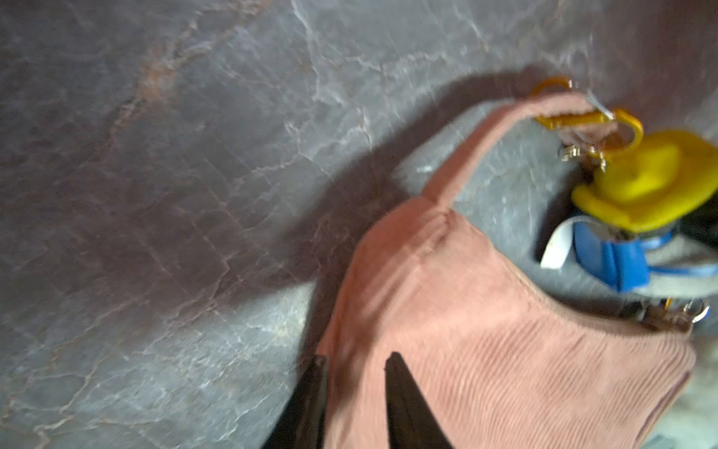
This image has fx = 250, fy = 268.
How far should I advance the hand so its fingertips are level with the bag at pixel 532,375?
Estimated 1 in.
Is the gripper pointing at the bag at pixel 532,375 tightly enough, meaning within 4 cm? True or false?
False.
